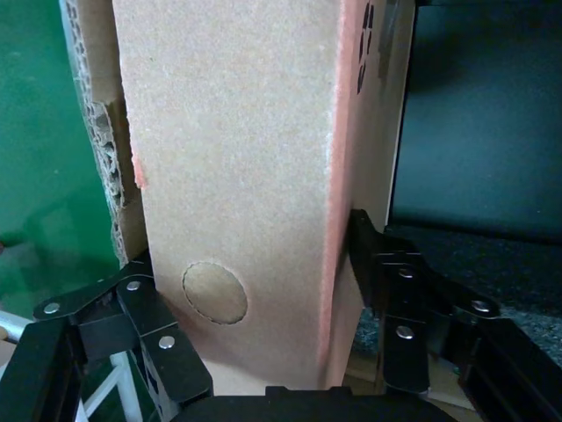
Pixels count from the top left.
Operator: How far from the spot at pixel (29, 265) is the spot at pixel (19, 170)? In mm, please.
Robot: 366 mm
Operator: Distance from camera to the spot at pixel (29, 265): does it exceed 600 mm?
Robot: yes
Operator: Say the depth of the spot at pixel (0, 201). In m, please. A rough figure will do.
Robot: 1.06 m
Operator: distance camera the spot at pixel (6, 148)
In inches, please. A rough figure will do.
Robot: 37 in
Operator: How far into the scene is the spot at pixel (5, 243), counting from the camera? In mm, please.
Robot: 1148 mm
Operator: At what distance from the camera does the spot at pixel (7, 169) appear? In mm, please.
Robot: 980 mm
